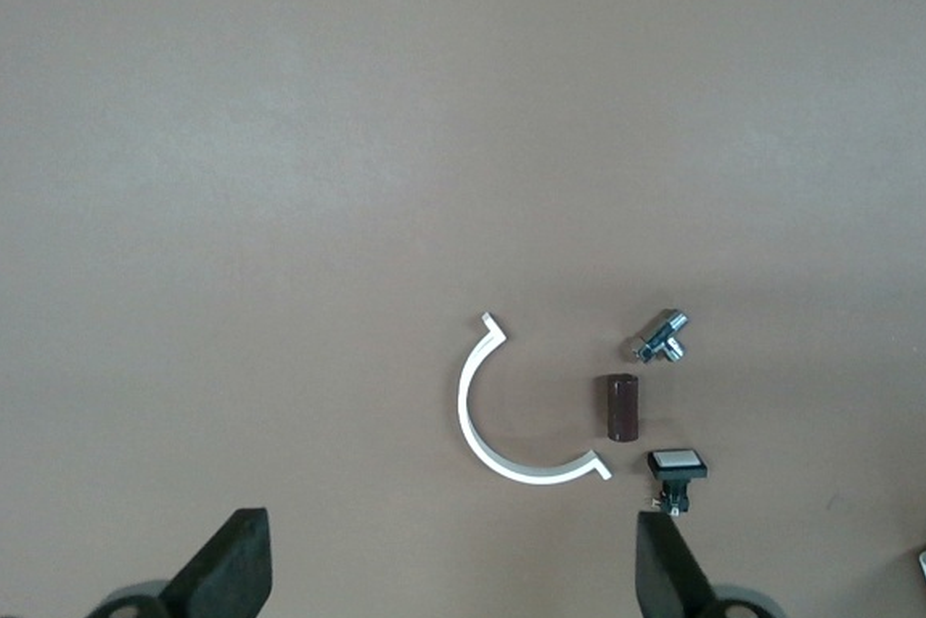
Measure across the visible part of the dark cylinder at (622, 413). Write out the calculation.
Actual size ≈ 6.5 cm
Edge pixels: (622, 374), (622, 441)
Size in pixels = 441 - 374 = 67 px
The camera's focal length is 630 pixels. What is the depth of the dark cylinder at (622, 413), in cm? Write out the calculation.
Distance = focal length · actual size / size in pixels = 630 · 6.5 / 67 = 61.1 cm
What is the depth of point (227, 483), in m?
0.615
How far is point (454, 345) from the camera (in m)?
0.602
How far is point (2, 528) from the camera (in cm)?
61.0
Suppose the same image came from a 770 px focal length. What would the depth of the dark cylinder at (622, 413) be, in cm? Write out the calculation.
Distance = focal length · actual size / size in pixels = 770 · 6.5 / 67 = 74.7 cm
